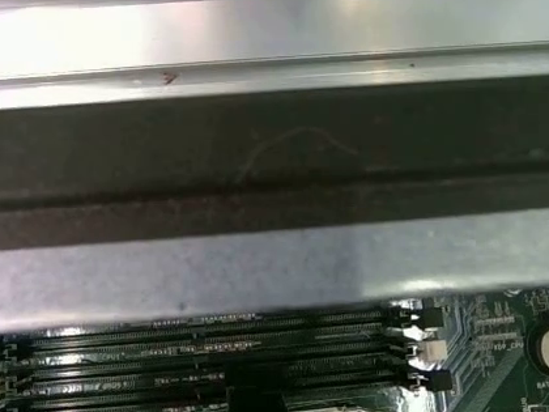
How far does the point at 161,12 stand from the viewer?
0.23m

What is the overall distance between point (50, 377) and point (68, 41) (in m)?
0.14

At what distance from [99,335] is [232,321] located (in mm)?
48

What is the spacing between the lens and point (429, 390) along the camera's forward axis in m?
0.18

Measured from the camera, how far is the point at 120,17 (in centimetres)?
22.5

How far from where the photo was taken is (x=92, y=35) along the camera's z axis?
22.2 cm

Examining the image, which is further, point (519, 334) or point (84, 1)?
point (84, 1)

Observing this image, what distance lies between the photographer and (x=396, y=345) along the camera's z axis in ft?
0.63

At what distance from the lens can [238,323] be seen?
18.9 centimetres

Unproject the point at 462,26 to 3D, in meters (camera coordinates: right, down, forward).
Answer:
(0.085, -0.081, 0.241)

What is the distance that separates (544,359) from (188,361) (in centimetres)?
12.9

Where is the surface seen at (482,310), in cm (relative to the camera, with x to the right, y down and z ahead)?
(7.8, 3.9, 20.3)

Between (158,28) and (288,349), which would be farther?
(158,28)

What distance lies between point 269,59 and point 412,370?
0.460 ft

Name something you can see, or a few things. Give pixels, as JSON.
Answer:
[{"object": "case wall", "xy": [225, 148]}]

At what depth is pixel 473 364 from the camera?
0.20 m

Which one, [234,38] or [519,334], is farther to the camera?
[234,38]

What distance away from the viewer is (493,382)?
19.9cm
